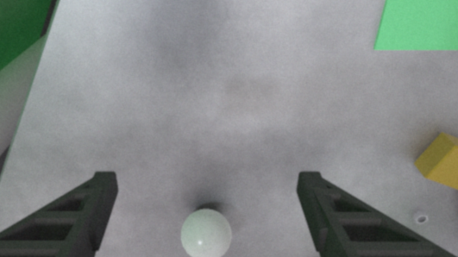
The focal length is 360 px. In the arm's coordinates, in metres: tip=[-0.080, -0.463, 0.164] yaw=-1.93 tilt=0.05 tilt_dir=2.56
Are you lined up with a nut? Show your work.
Nut: at (420, 217)
Going straight down, the gripper lands at: (208, 71)
Error right in the picture ≈ 0.176 m
Error up in the picture ≈ -0.131 m
Picture right, in the arm's axes = (cos(yaw), sin(yaw)) = (cos(-1.93), sin(-1.93)) = (-0.352, -0.936)
Picture up, in the arm's axes = (-sin(yaw), cos(yaw)) = (0.936, -0.352)
Move = error right × picture right + error up × picture up = 0.176 × (-0.352, -0.936) + (-0.131) × (0.936, -0.352) = (-0.185, -0.119) m
Target = tip + move = (-0.080, -0.463) + (-0.185, -0.119) = (-0.265, -0.582) m
Length of the move = √((-0.185)² + (-0.119)²) = 0.220 m
Lined up (within 0.02 m)? 0.220 ≥ 0.02, so no
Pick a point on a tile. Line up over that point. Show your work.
Tile: at (429, 18)
Going straight down, the gripper lands at: (208, 71)
Error right in the picture ≈ 0.128 m
Error up in the picture ≈ 0.033 m
Picture right, in the arm's axes = (cos(yaw), sin(yaw)) = (cos(-1.93), sin(-1.93)) = (-0.352, -0.936)
Picture up, in the arm's axes = (-sin(yaw), cos(yaw)) = (0.936, -0.352)
Move = error right × picture right + error up × picture up = 0.128 × (-0.352, -0.936) + 0.033 × (0.936, -0.352) = (-0.014, -0.131) m
Target = tip + move = (-0.080, -0.463) + (-0.014, -0.131) = (-0.094, -0.594) m
Length of the move = √((-0.014)² + (-0.131)²) = 0.132 m
Lined up before the move (within 0.02 m)? 0.132 ≥ 0.02, so no
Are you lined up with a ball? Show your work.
Ball: at (206, 235)
Going straight down, the gripper lands at: (208, 71)
Error right in the picture ≈ -0.002 m
Error up in the picture ≈ -0.117 m
Picture right, in the arm's axes = (cos(yaw), sin(yaw)) = (cos(-1.93), sin(-1.93)) = (-0.352, -0.936)
Picture up, in the arm's axes = (-sin(yaw), cos(yaw)) = (0.936, -0.352)
Move = error right × picture right + error up × picture up = -0.002 × (-0.352, -0.936) + (-0.117) × (0.936, -0.352) = (-0.109, 0.043) m
Target = tip + move = (-0.080, -0.463) + (-0.109, 0.043) = (-0.189, -0.420) m
Length of the move = √((-0.109)² + 0.043²) = 0.117 m
Lined up (within 0.02 m)? 0.117 ≥ 0.02, so no
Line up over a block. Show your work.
Block: at (450, 163)
Going straight down, the gripper lands at: (208, 71)
Error right in the picture ≈ 0.166 m
Error up in the picture ≈ -0.060 m
Picture right, in the arm's axes = (cos(yaw), sin(yaw)) = (cos(-1.93), sin(-1.93)) = (-0.352, -0.936)
Picture up, in the arm's axes = (-sin(yaw), cos(yaw)) = (0.936, -0.352)
Move = error right × picture right + error up × picture up = 0.166 × (-0.352, -0.936) + (-0.060) × (0.936, -0.352) = (-0.115, -0.134) m
Target = tip + move = (-0.080, -0.463) + (-0.115, -0.134) = (-0.195, -0.597) m
Length of the move = √((-0.115)² + (-0.134)²) = 0.177 m
Lined up before the move (within 0.02 m)? 0.177 ≥ 0.02, so no
